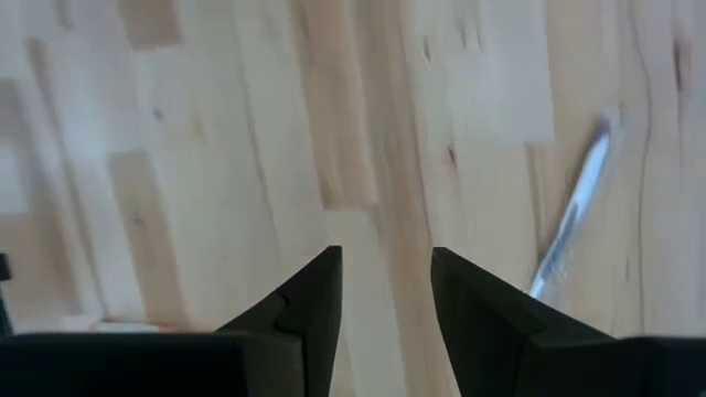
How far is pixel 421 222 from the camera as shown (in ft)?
0.905

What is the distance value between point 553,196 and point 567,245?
1.53 inches

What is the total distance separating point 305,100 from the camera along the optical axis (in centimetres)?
27.1

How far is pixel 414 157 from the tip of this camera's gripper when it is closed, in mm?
171

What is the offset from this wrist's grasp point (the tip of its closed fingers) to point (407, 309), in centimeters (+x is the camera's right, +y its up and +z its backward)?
(3.3, -7.0, -17.9)

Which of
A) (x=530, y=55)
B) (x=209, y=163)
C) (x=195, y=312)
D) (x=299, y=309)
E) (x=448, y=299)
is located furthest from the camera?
(x=195, y=312)

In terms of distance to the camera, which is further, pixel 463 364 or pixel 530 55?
pixel 530 55

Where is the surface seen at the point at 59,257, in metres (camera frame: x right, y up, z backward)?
(-0.265, -0.052, -0.320)

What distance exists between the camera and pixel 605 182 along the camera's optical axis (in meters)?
0.255

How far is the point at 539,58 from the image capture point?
247mm

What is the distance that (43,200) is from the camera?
1.023ft

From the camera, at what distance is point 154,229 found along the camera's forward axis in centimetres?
30.4

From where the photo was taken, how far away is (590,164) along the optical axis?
253 mm

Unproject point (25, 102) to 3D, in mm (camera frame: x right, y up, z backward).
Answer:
(-275, 82, -298)

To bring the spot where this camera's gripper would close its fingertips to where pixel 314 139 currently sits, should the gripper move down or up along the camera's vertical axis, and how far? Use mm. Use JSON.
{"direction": "up", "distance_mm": 64}

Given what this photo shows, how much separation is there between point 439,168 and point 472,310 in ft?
0.659

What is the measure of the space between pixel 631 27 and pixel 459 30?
0.112 meters

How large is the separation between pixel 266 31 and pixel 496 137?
0.187 m

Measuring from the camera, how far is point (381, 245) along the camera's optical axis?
11.12 inches

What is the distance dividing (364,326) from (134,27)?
0.301m

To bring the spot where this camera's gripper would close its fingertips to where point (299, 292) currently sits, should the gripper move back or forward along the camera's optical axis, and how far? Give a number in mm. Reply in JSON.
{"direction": "back", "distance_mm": 36}

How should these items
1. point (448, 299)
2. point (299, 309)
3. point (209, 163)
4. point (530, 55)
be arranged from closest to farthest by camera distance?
1. point (299, 309)
2. point (448, 299)
3. point (530, 55)
4. point (209, 163)

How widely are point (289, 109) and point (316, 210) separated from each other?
8.0 cm

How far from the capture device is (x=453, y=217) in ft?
0.894

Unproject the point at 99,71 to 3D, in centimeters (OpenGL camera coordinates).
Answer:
(-20.5, 10.4, -28.6)

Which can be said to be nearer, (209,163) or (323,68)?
(323,68)
